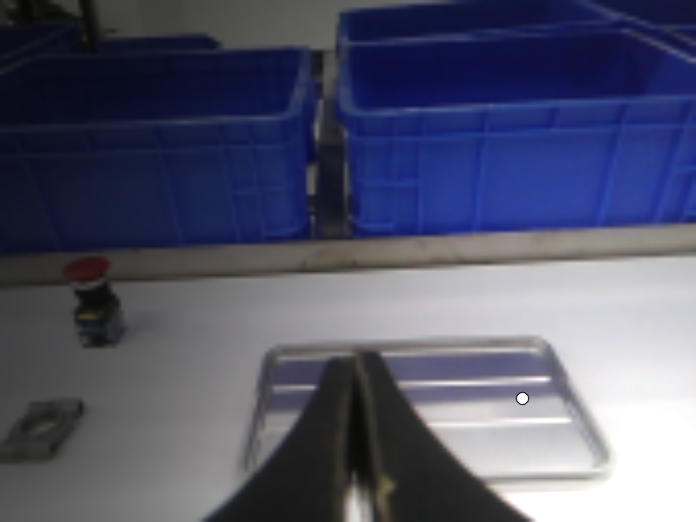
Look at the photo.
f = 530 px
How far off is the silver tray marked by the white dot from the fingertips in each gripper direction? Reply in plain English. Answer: The TCP reaches the silver tray marked by the white dot after a tool-frame translation of 0.126 metres to the right, 0.172 metres down and 0.236 metres forward.
